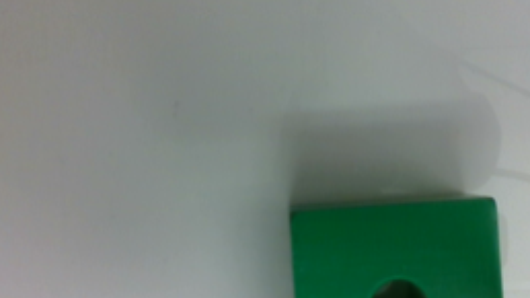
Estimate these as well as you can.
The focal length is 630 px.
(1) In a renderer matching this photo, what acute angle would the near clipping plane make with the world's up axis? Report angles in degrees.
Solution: About 87 degrees
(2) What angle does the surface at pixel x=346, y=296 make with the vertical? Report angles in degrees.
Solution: About 89 degrees
